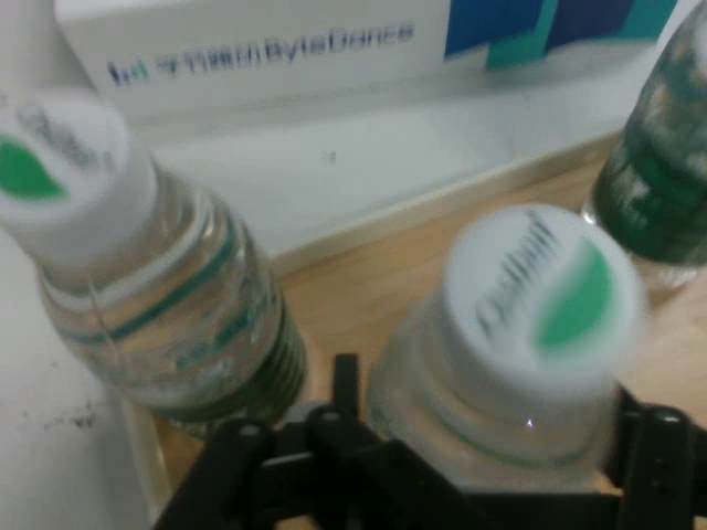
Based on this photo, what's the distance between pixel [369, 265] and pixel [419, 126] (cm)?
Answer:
8.7 cm.
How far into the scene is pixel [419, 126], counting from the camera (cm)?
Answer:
35.9 cm.
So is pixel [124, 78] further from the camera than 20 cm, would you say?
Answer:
Yep.
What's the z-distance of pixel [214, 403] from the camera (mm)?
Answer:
213 mm.
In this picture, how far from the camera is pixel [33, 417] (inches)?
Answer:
11.9 in.
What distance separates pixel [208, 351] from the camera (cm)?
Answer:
18.7 cm.
